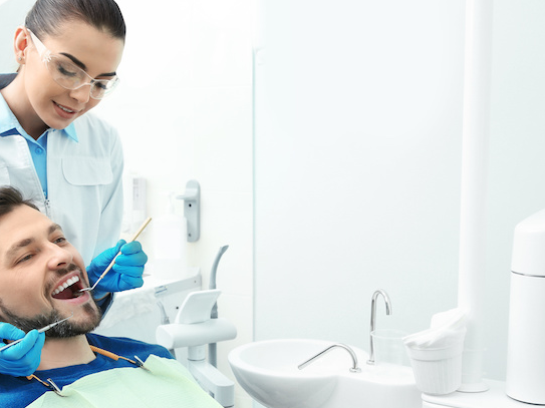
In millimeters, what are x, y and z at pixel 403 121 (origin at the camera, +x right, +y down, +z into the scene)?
(397, -248, 1992)

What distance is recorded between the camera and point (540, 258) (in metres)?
1.25

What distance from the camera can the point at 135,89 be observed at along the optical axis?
2.43 m

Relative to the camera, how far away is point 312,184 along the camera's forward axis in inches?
84.8

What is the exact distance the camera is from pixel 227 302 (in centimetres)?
232

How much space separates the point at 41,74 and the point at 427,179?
46.0 inches

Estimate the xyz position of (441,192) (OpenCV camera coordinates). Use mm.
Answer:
(500, -32, 1948)

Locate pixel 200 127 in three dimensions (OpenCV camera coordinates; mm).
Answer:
(-260, -273, 2344)

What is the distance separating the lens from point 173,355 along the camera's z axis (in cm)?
147

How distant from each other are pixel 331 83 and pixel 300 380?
1.04 meters

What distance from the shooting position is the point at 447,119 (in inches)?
76.1

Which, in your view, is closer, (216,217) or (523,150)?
(523,150)

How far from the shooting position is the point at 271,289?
2.26 m

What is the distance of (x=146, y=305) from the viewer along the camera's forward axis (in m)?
2.03

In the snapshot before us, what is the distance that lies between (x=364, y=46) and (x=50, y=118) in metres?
1.08

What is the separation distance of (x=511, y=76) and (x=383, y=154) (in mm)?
422

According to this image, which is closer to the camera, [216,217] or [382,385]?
[382,385]

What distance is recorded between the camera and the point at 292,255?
2.21 m

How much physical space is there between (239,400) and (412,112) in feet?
3.96

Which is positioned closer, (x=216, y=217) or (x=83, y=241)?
(x=83, y=241)

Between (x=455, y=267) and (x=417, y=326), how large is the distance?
8.8 inches

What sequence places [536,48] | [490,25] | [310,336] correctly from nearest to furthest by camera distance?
[490,25] < [536,48] < [310,336]

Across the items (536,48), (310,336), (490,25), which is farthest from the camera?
(310,336)
